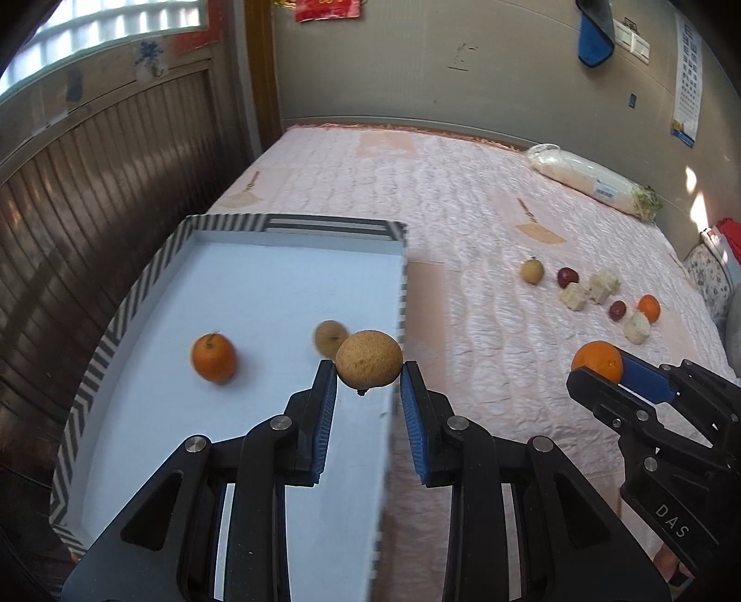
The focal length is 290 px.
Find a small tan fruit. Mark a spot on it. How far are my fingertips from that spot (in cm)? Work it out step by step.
Where the fingertips would meet: pixel (366, 377), depth ≈ 13.1 cm
Small tan fruit: pixel (327, 335), depth ≈ 17.7 cm
Forward = object depth - fingertip depth = 17.7 - 13.1 = 4.6 cm
Right of the fingertips ≈ -2.4 cm
Down from the fingertips ≈ -1.5 cm
Distance = √(forward² + right² + down²) = √(4.6² + (-2.4)² + (-1.5)²) = 5.4 cm
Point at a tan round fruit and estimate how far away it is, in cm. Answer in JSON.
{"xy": [369, 359], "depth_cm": 11.0}
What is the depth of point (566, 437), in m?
0.150
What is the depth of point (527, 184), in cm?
38.9
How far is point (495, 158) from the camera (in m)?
0.450
